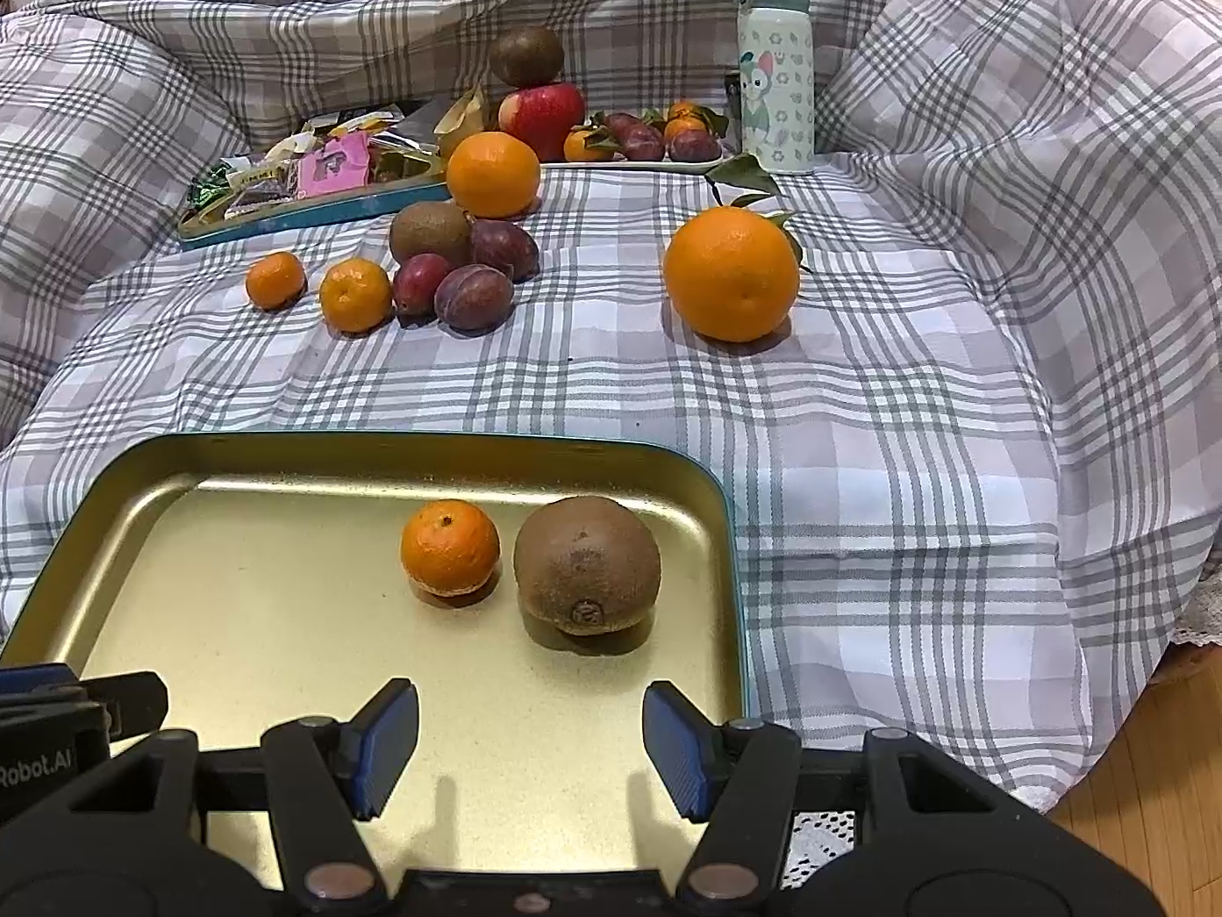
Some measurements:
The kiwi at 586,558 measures five centimetres across.
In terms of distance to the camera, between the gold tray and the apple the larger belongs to the apple.
